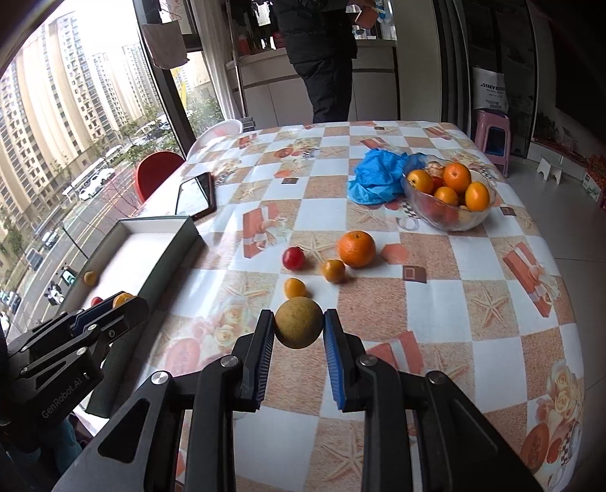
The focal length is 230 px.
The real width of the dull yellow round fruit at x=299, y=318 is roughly one inch.
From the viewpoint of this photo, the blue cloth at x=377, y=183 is eleven inches away.
